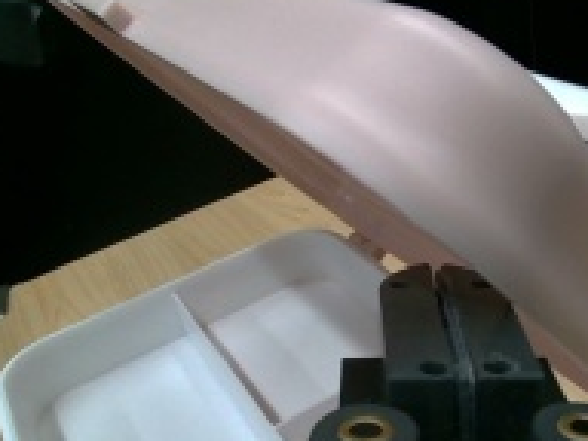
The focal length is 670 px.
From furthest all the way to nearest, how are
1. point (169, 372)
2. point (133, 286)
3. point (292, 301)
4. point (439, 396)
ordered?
point (133, 286) → point (292, 301) → point (169, 372) → point (439, 396)

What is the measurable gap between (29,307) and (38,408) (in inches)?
11.99

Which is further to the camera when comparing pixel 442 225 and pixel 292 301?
pixel 292 301

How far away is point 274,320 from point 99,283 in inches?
12.23

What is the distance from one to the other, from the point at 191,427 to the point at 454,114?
0.216m

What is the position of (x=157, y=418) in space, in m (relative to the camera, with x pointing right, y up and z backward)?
(-0.054, -0.079, -0.270)

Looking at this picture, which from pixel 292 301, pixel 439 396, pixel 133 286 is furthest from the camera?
pixel 133 286

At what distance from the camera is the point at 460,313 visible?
0.290 feet

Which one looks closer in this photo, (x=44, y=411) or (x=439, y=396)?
(x=439, y=396)

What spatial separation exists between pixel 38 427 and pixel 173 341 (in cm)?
6.3

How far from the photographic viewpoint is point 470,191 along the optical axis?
77 millimetres

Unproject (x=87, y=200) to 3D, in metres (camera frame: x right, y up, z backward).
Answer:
(-0.362, 0.033, -1.250)

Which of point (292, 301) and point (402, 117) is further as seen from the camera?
point (292, 301)

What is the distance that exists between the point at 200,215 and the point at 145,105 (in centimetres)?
65.2

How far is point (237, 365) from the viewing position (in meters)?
0.284

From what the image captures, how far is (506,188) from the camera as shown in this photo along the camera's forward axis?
0.258ft

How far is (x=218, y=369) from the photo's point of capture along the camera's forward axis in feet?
0.869

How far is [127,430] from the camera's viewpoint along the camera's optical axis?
0.267 m

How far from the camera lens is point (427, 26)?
0.258ft

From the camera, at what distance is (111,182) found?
1.256 metres

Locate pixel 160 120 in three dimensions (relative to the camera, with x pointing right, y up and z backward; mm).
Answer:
(-235, 178, -1264)

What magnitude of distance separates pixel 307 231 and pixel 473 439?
0.252 metres

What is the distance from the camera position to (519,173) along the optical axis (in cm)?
7.9
